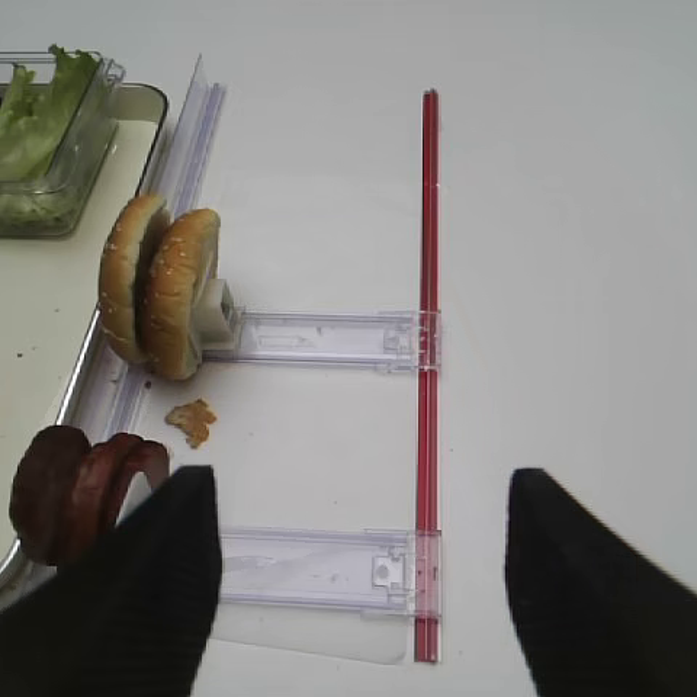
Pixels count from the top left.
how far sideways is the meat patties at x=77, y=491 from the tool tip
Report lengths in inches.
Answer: I'd say 4.5 inches to the left.
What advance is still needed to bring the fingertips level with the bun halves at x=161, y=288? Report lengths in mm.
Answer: Still 221 millimetres.
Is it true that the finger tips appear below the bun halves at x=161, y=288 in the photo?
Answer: Yes.
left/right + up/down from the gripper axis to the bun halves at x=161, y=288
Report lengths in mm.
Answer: The gripper should go 94 millimetres to the left and 33 millimetres down.
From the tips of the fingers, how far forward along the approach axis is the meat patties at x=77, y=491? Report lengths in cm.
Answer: Looks like 14.6 centimetres.
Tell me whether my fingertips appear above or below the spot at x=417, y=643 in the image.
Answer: In the image, the fingertips are above the spot at x=417, y=643.
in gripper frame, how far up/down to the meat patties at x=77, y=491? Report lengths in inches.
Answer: It's 3.7 inches down in the gripper's frame.
